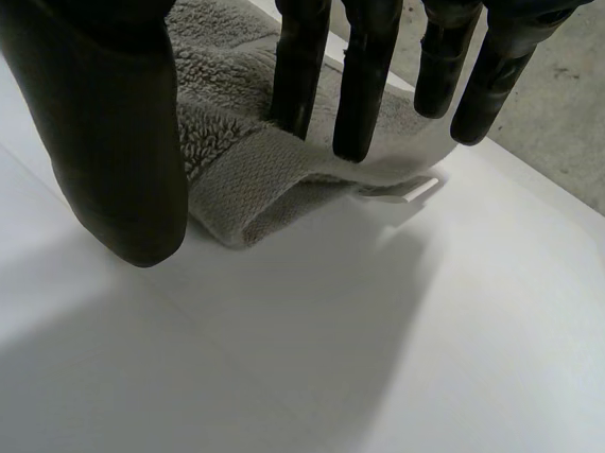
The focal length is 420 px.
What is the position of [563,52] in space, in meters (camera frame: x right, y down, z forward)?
(0.308, -0.206, 0.492)

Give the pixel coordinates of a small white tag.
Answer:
(398, 191)

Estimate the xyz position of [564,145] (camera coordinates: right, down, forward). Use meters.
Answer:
(0.328, -0.101, 0.520)

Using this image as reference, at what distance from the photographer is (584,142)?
509 millimetres

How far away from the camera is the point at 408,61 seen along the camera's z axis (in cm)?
57.5

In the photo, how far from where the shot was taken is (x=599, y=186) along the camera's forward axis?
20.29 inches

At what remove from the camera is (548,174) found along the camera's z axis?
1.762 feet

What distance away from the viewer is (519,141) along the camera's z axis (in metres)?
0.541

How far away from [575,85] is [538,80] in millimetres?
41

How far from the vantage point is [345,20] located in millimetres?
599

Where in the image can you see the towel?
(235, 154)

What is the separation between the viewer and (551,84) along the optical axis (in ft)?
1.663

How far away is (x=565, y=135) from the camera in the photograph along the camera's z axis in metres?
0.516
